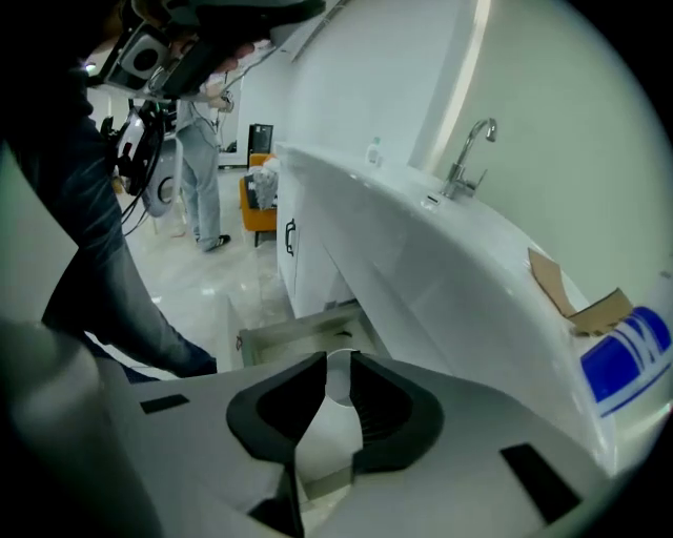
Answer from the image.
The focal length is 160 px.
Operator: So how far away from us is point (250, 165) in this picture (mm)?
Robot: 2017 mm
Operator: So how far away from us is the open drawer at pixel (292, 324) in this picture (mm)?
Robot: 250 mm
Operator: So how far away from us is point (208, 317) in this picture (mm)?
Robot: 785 mm
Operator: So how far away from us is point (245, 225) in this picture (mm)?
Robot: 1064 mm
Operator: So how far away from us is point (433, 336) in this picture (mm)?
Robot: 105 mm
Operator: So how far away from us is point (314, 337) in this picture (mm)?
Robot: 295 mm
